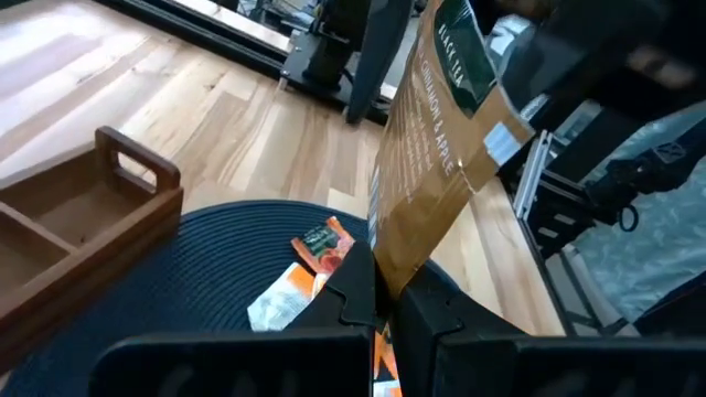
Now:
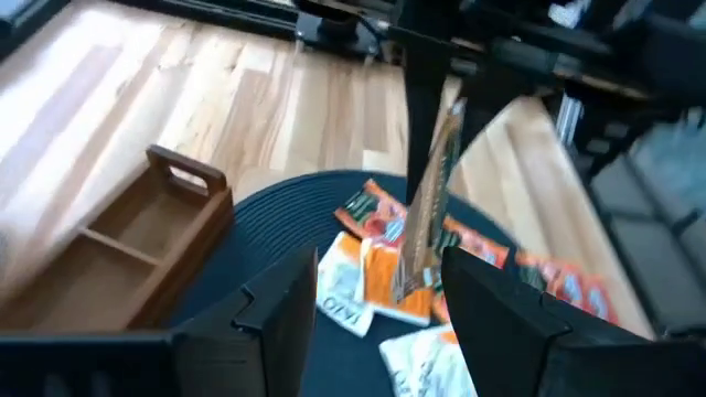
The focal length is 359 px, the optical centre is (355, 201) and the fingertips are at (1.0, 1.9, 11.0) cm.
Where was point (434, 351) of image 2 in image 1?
out of view
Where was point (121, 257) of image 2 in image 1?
[28, 238]
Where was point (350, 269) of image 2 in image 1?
[299, 303]
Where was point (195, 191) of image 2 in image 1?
[141, 187]
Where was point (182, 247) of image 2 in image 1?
[107, 238]
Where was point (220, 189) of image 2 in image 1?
[170, 187]
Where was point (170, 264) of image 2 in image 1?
[88, 253]
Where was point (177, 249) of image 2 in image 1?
[100, 239]
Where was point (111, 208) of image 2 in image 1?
[32, 182]
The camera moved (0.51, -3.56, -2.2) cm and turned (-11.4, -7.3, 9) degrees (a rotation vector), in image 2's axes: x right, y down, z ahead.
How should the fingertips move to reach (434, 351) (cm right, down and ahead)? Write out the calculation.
Match in image 1: out of view, so can't triangulate
Depth ≈ 29.6 cm
Right of the camera = (x - centre x) * depth / focal length = (434 - 355) * 29.6 / 359 = 6.5 cm
Down from the camera = (y - centre y) * depth / focal length = (351 - 201) * 29.6 / 359 = 12.4 cm
From the fingertips = (right, down, depth) - fingertips = (6.5, 12.4, 29.6) - (1.0, 1.9, 11.0) = (5.5, 10.5, 18.6) cm
Between the fingers? no
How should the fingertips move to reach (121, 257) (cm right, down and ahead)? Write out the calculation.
Match in image 1: (28, 238)
Lens distortion: small
Without the rotation = (28, 238) rotated by (11.4, 7.3, -9) degrees = (110, 208)
Shift in y = 208 - 257 = -49 px
Pixels from centre = 208 - 201 = 7 px
Depth = (focal length * move down - pixels from centre * move ahead) / shift = (359 * (-3.56) - 7 * (-2.2)) / (-49) = (-1278.04 - (-15.4)) / (-49) = -1262.64 / (-49) = 25.8 cm
Right of the camera ≈ -17.1 cm
Down from the camera ≈ 4.1 cm
From the fingertips = (right, down, depth) - fingertips = (-17.1, 4.1, 25.8) - (1.0, 1.9, 11.0) = (-18.1, 2.2, 14.8) cm
Between the fingers? no
